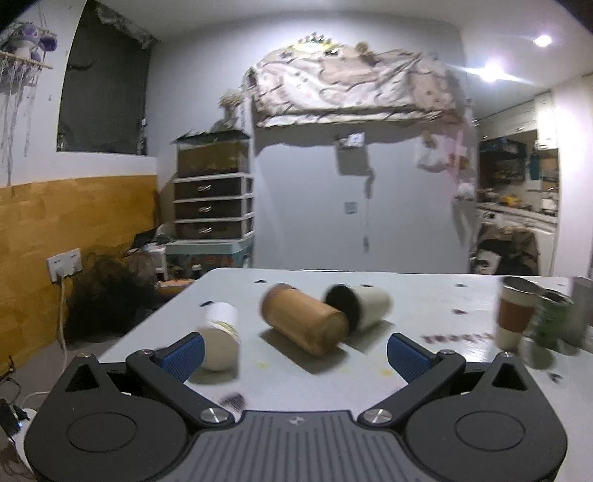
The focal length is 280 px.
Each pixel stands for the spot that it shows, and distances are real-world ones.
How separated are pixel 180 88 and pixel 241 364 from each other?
148.2 centimetres

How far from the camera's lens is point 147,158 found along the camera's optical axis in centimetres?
121.5

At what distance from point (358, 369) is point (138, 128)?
156.7 cm

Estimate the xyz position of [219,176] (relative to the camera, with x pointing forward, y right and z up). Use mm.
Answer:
(1075, -316, 391)

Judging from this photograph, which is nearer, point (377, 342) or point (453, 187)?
point (377, 342)

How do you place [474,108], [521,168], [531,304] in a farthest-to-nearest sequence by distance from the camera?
1. [521,168]
2. [474,108]
3. [531,304]

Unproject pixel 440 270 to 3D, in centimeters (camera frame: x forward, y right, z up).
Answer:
(127.4, 73.6, 0.0)

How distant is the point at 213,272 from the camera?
0.738 m

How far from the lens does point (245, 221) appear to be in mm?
1172

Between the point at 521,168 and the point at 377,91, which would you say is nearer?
the point at 377,91

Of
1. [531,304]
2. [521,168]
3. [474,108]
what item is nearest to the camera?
[531,304]

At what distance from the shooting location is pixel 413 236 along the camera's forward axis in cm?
125.0

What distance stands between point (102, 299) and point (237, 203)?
65.1 cm

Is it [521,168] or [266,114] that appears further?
[521,168]

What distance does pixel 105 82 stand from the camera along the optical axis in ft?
2.809

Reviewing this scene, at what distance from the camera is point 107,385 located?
0.064 meters

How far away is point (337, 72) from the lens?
104.7 cm

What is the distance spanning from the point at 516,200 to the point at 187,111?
3129 mm

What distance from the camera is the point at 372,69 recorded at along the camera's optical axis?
40.00 inches

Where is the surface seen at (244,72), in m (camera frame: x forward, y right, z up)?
(1.108, -0.254, 0.993)

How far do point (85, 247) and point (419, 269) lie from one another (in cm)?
150.3

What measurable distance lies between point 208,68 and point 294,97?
20.70 inches

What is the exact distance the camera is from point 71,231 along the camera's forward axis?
0.763 m
